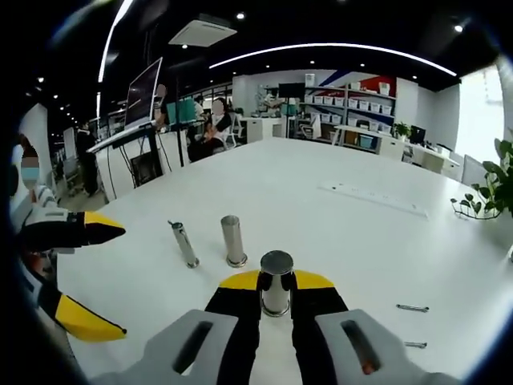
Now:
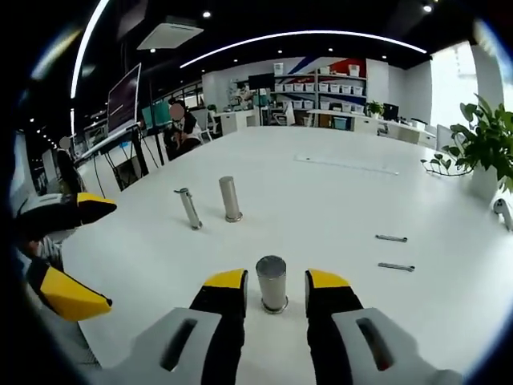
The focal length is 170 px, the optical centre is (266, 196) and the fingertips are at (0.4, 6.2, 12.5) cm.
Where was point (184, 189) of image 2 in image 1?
[179, 224]
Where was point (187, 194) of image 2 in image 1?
[181, 231]
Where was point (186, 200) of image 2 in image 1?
[180, 236]
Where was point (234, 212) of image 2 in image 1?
[237, 257]
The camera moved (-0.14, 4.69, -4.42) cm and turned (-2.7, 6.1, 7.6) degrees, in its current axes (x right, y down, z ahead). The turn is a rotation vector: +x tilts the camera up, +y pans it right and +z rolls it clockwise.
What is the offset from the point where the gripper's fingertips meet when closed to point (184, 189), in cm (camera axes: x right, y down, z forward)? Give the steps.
Match in image 1: (179, 224)
Lens distortion: too large to triangulate
Depth ≈ 20.5 cm
Right of the camera ≈ -10.8 cm
Down from the camera ≈ -0.8 cm
From the fingertips = (right, down, depth) - fingertips = (-10.8, -0.8, 20.5) - (0.4, 6.2, 12.5) = (-11.2, -7.0, 8.0) cm
Between the fingers? no
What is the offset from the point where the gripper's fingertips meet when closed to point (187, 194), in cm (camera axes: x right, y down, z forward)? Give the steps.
Match in image 1: (181, 231)
Lens distortion: too large to triangulate
Depth ≈ 20.6 cm
Right of the camera ≈ -10.3 cm
Down from the camera ≈ -0.2 cm
From the fingertips = (right, down, depth) - fingertips = (-10.3, -0.2, 20.6) - (0.4, 6.2, 12.5) = (-10.7, -6.4, 8.1) cm
Between the fingers? no
